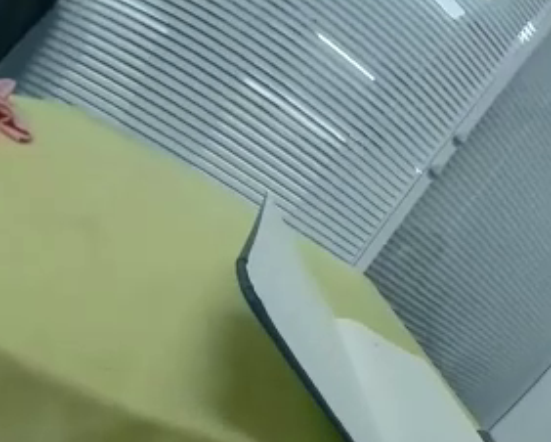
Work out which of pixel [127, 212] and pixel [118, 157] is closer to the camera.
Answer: pixel [127, 212]
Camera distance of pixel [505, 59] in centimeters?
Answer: 60.9 centimeters
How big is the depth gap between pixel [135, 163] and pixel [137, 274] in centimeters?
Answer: 26.2 centimeters
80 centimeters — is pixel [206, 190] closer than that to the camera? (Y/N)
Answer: Y
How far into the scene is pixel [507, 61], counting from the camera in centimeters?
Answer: 60.9 centimeters
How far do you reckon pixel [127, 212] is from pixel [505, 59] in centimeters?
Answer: 87.9 centimeters
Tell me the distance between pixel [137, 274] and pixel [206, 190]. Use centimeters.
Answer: 35.0 centimeters
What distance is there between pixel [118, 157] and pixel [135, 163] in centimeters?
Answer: 2.9 centimeters
